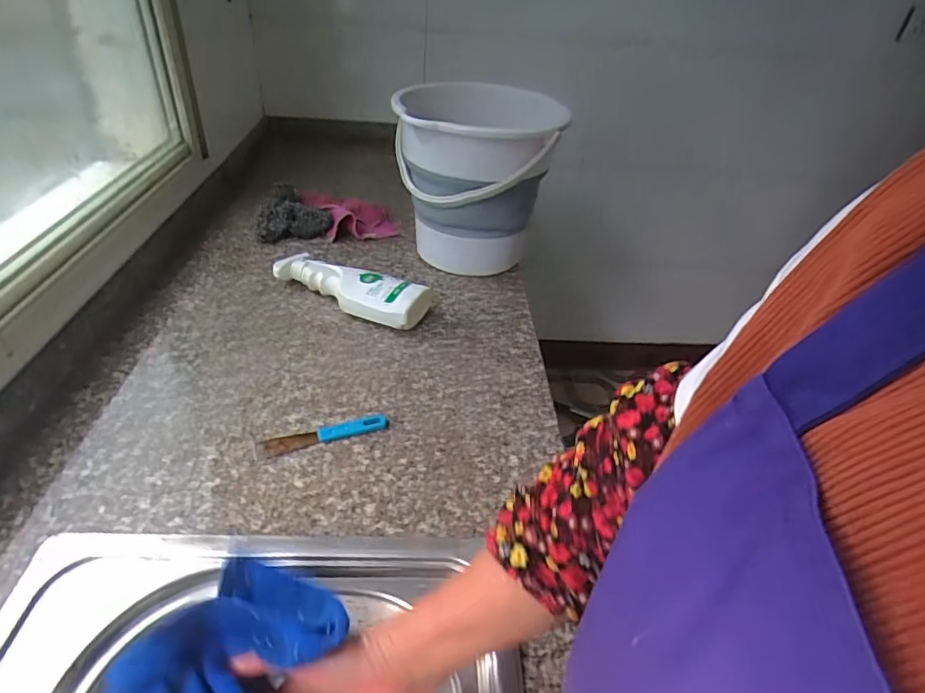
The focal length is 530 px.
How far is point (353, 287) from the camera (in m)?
0.73
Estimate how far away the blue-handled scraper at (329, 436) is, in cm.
56.7
